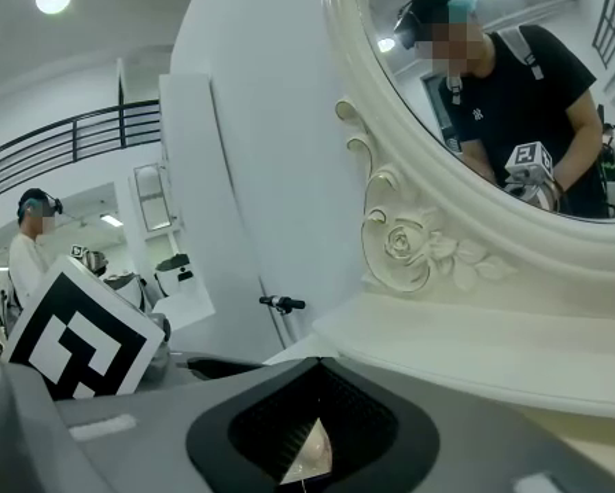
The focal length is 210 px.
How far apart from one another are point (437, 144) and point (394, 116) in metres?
0.06

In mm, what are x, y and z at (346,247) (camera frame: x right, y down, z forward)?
(81, 2, 424)

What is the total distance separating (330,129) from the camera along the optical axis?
36.6 cm

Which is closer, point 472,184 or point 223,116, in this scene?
point 472,184

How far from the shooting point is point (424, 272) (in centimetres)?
25.2

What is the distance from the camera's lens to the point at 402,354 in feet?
0.60

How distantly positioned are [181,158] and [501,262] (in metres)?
1.05

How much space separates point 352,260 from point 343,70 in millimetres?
332

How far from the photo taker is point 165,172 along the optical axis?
1.53 meters

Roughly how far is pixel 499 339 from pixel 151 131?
13.400 feet

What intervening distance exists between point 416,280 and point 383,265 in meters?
0.06

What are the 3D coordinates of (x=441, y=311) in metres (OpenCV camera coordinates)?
(0.177, 0.085, 0.235)

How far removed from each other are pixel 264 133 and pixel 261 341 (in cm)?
86.5

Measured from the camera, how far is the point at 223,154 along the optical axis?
89.0 cm

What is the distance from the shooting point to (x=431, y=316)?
234 millimetres

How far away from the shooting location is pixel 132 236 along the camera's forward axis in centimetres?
219.9

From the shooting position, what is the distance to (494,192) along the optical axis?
16.1 centimetres

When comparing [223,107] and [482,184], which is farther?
[223,107]

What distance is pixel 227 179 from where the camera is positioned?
0.90 m

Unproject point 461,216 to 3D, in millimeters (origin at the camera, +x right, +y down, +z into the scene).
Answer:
(165, -35, 188)

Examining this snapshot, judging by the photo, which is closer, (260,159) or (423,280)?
(423,280)

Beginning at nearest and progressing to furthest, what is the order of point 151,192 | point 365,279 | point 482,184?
point 482,184
point 365,279
point 151,192

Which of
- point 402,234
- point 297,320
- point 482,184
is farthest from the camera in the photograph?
point 297,320
